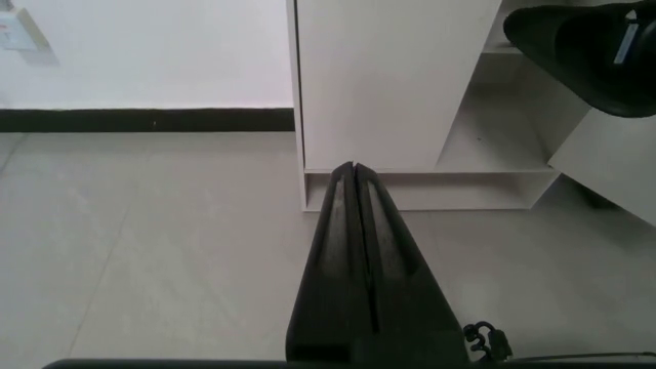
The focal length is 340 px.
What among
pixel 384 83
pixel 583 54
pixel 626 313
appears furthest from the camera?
pixel 626 313

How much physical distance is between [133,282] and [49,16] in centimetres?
47.3

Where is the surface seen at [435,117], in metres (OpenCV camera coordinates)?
(0.155, -0.099, 0.464)

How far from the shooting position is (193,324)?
515mm

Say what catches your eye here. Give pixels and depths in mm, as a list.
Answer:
- slippers (584, 51): 314 mm

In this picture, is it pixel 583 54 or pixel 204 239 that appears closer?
pixel 583 54

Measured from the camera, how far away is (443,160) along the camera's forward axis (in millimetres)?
558

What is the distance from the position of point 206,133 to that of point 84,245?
315mm

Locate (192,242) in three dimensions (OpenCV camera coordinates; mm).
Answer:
(-236, 97, 595)

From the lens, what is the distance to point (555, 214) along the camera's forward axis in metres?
0.657

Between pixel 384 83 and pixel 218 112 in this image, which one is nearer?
pixel 384 83

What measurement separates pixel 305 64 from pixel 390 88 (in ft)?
0.368

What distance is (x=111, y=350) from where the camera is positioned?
49.5 cm

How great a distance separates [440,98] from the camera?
44.0 centimetres

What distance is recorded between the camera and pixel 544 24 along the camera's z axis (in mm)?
338

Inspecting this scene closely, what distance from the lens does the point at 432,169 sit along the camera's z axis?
55.1cm

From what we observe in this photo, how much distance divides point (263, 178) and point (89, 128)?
0.405 m

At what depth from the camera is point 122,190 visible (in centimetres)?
65.5
